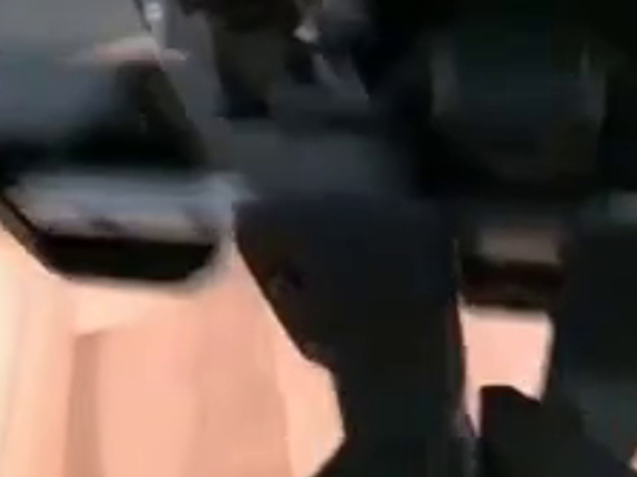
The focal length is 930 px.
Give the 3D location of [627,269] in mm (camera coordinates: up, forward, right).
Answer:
(-4, 119, 40)

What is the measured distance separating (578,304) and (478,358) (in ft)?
0.847

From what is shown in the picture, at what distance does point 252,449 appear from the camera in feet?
1.188

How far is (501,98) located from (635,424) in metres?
0.051

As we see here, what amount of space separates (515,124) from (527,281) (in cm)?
2.4

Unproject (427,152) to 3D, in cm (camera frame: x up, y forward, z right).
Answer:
(1.2, 12.9, 1.5)

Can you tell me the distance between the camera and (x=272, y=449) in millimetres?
360

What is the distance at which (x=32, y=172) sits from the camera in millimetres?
145

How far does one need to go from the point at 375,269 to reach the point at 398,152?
0.017m

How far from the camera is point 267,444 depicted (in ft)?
1.187

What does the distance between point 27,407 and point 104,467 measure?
2.20 inches

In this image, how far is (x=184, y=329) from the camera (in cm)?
42.4

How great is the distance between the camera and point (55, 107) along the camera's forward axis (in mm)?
136

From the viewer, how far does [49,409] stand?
1.312 feet

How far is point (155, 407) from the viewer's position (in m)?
0.390

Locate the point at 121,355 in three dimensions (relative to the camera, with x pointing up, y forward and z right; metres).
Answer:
(-0.052, 0.417, -0.087)

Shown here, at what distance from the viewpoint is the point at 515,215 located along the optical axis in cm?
12.3
